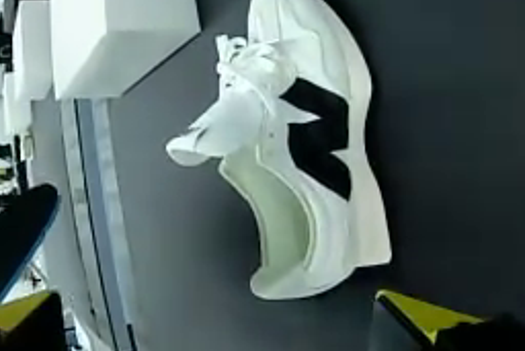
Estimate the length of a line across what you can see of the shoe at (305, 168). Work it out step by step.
Actual span ≈ 23.8 cm
Endpoints: (225, 37), (364, 263)
Apparent span = √((364 - 225)² + (263 - 37)²) = 265 px
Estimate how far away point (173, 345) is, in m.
0.818
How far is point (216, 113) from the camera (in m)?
0.342
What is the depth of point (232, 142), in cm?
32.1
